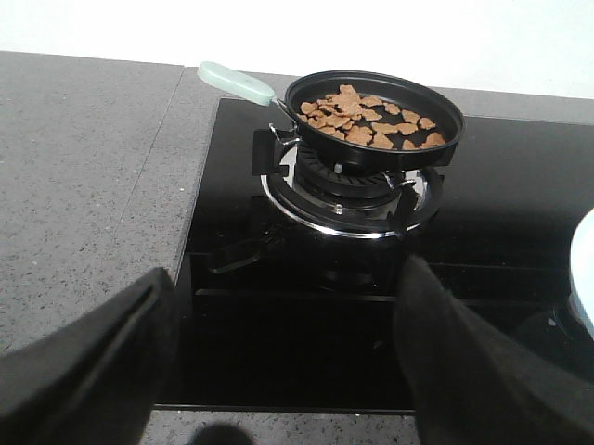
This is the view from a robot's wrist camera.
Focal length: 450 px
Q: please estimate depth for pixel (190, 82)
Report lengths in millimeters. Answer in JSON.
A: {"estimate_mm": 631}
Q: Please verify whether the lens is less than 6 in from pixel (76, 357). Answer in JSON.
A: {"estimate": true}
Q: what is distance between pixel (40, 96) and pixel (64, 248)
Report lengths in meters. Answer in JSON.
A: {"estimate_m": 0.28}
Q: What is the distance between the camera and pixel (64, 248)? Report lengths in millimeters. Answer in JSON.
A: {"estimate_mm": 368}
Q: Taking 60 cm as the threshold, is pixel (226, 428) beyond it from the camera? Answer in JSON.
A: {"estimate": false}
